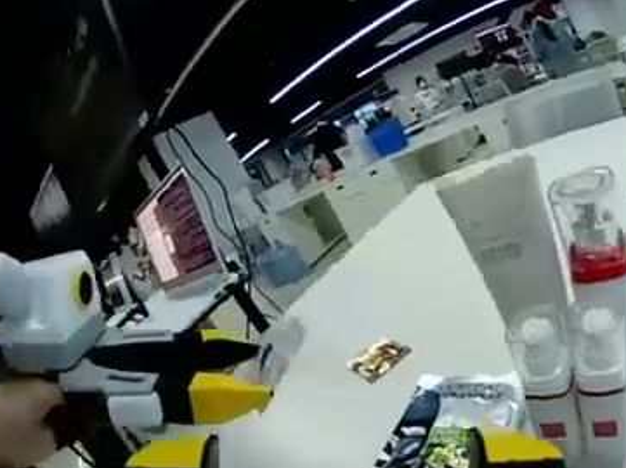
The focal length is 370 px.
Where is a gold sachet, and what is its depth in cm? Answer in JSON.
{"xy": [380, 361], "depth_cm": 42.9}
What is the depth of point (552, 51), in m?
2.77
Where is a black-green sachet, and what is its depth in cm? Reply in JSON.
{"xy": [441, 456], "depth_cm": 25.1}
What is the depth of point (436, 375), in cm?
35.2
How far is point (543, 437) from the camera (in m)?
0.17
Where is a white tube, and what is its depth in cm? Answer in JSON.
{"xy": [502, 231], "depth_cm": 18.8}
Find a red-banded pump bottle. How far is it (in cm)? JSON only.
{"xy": [592, 253], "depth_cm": 15.6}
